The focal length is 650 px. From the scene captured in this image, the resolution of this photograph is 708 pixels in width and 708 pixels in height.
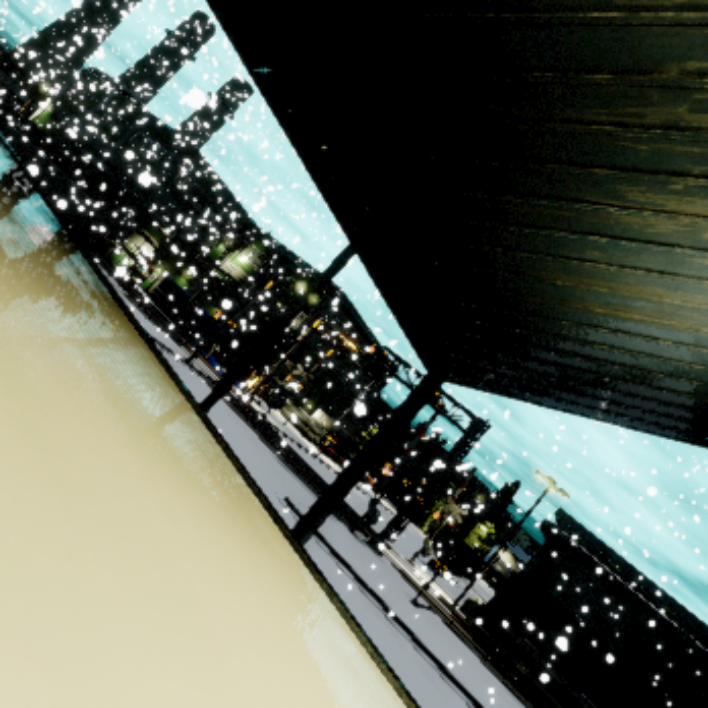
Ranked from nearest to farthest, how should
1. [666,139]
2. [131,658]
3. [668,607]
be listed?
[131,658], [666,139], [668,607]

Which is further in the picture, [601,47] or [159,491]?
[601,47]

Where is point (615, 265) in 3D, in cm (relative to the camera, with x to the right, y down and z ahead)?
(247, -86, 607)

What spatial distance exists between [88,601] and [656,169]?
15.8 ft

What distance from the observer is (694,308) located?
625 cm

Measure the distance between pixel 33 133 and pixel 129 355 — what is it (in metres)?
79.0

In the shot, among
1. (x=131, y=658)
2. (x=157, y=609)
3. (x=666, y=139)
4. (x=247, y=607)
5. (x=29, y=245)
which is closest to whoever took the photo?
(x=131, y=658)

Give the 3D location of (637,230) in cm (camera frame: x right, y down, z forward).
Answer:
(242, -107, 545)

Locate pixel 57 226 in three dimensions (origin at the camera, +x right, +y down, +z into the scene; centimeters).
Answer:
(-163, -71, 354)

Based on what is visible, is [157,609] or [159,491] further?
[159,491]

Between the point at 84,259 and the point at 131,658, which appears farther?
the point at 84,259

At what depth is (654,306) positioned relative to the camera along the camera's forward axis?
650cm

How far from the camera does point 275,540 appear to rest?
7.77 feet

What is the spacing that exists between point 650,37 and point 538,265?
306 centimetres

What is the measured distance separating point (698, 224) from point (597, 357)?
10.6 ft

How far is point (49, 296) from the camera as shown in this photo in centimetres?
233

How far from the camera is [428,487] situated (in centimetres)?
3446

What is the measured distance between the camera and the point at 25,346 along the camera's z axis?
174cm

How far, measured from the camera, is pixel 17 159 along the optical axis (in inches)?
160

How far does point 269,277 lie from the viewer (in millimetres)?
77182

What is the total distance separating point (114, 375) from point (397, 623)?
23.5 meters

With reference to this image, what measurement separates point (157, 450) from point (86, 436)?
403 millimetres

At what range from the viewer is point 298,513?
86.8 feet
